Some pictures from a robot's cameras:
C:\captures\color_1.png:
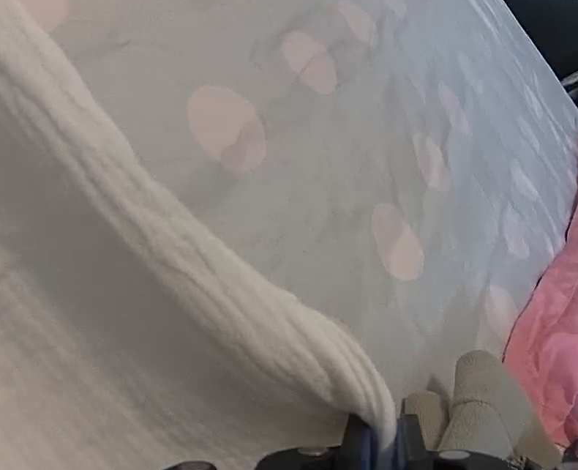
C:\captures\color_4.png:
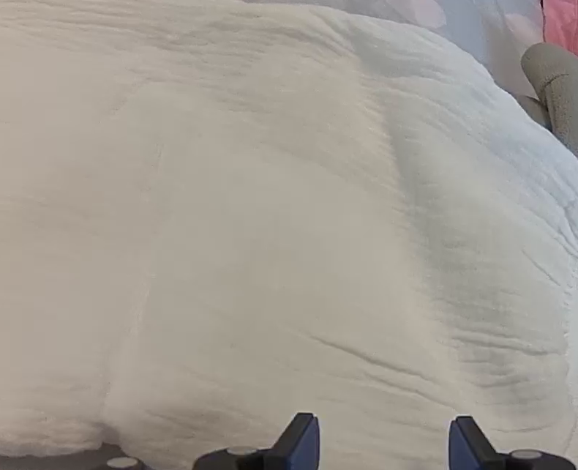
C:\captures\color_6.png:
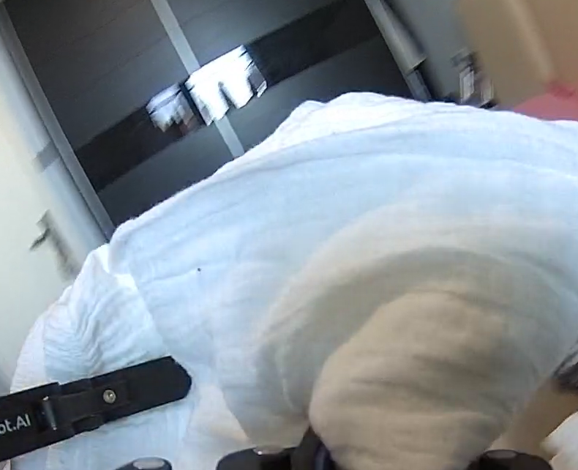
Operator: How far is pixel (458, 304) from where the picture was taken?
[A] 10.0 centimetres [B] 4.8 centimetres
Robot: [A] 10.0 centimetres
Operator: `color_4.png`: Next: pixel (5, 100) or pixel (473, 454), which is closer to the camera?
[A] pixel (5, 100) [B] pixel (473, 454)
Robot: [B] pixel (473, 454)
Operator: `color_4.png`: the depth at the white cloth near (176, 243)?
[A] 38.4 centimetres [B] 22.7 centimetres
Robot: [B] 22.7 centimetres
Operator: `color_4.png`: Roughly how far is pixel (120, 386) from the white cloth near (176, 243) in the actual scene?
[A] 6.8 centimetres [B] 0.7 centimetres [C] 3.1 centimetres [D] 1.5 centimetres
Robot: [A] 6.8 centimetres
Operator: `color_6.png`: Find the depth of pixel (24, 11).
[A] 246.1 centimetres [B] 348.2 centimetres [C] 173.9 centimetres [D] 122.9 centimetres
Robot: [A] 246.1 centimetres
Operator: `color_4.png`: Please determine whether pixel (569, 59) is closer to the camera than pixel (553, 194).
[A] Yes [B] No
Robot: [B] No
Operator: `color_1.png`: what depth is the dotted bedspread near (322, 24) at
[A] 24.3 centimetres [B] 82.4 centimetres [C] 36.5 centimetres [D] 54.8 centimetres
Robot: [D] 54.8 centimetres
